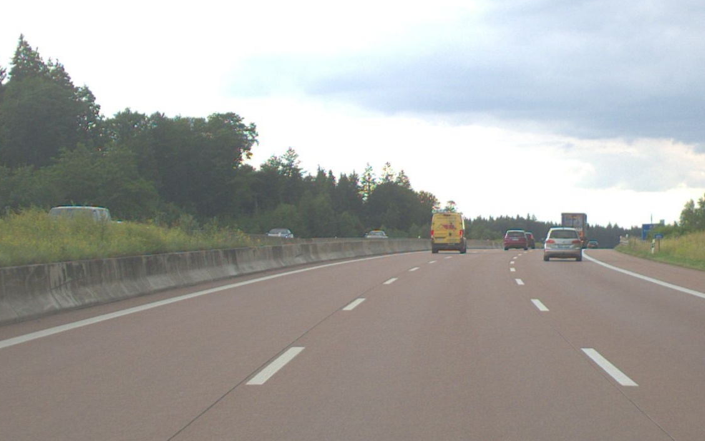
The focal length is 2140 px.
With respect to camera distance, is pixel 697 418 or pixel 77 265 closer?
pixel 697 418

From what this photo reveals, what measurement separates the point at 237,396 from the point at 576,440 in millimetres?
4368

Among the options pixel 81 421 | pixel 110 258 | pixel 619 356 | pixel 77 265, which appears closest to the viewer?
pixel 81 421

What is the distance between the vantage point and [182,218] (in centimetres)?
5824

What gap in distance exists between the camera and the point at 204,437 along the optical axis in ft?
49.2

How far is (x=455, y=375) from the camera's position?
21.2m

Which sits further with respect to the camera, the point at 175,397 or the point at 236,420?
the point at 175,397

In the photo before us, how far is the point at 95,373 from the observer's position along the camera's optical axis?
21156 mm

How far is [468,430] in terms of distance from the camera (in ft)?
51.1

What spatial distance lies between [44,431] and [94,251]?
2379cm

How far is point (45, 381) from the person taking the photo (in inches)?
789

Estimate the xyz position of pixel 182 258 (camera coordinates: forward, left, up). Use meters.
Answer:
(49.04, 3.88, -0.87)

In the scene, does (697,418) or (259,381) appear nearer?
(697,418)

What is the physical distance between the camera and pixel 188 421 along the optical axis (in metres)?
16.2

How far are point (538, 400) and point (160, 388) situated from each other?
3425mm

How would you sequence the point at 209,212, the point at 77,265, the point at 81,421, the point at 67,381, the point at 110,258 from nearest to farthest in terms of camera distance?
the point at 81,421 < the point at 67,381 < the point at 77,265 < the point at 110,258 < the point at 209,212

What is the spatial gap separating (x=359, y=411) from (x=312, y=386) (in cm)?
237

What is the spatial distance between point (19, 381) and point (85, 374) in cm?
117

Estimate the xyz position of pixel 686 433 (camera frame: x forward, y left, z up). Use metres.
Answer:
(15.63, -2.46, -1.55)

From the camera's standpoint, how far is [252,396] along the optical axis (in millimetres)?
18499

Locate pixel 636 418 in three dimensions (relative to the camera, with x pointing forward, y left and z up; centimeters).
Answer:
(1662, -222, -154)

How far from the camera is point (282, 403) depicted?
58.2ft

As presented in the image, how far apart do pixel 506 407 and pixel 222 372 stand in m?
4.46
